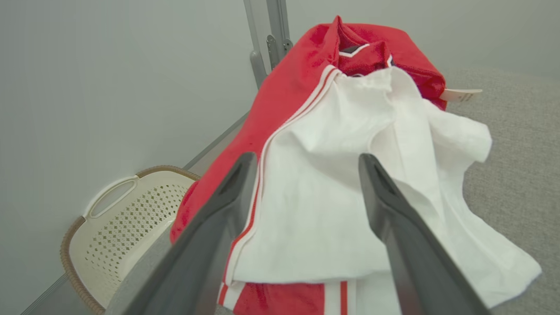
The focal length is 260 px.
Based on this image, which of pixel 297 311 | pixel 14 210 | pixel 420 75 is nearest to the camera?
pixel 297 311

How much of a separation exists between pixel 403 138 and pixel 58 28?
52.0 cm

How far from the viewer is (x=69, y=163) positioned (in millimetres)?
468

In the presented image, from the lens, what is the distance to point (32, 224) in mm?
451

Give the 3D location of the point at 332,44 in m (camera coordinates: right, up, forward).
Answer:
(0.039, 0.085, 0.186)

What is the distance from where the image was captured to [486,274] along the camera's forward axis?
0.132m

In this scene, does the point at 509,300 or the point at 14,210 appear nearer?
the point at 509,300

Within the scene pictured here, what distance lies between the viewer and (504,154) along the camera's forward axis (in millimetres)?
200

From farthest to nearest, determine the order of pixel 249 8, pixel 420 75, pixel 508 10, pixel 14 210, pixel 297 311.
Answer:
pixel 249 8
pixel 508 10
pixel 14 210
pixel 420 75
pixel 297 311

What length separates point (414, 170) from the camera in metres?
0.124

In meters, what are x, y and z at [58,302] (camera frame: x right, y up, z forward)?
(-0.450, -0.294, 0.533)

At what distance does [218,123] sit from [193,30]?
0.834 feet

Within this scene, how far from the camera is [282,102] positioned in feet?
0.602

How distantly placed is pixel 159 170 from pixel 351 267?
0.565 m

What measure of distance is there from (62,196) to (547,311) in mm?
643

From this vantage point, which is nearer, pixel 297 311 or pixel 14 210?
pixel 297 311

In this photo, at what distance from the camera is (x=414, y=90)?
0.418ft

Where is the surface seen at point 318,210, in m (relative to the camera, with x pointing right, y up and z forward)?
(0.020, -0.028, 0.135)

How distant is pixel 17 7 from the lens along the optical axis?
1.134ft

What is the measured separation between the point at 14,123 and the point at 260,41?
621 millimetres

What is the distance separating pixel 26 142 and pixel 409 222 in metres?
0.552

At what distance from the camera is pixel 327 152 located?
0.419 ft

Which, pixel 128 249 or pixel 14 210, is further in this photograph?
pixel 128 249
